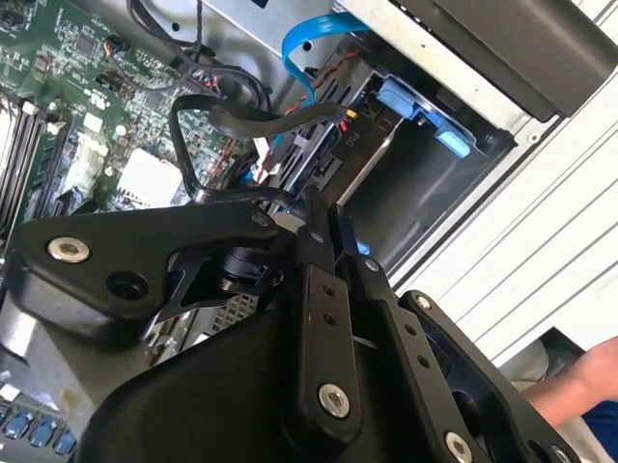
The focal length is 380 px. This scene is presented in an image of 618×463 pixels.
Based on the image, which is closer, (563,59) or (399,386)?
(399,386)

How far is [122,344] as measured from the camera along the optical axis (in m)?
0.069

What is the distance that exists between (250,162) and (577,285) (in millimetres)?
362

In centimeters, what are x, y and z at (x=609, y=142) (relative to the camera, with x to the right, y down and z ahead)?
(25.7, -7.4, 32.1)

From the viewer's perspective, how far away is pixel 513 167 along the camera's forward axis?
0.166 m

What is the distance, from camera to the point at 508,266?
0.388 m

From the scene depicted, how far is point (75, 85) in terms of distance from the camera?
29.9 cm

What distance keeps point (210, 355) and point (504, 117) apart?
147 millimetres

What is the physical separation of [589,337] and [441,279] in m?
0.355

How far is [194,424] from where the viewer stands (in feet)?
0.194

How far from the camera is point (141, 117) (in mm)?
309

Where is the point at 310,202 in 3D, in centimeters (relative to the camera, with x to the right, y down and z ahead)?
(0.1, -1.1, 15.1)

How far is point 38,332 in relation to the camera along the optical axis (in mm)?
67

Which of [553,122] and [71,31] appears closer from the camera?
[553,122]

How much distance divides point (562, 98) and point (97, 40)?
1.000ft

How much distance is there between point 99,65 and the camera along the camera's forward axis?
29.2 centimetres

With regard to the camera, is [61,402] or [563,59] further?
[563,59]
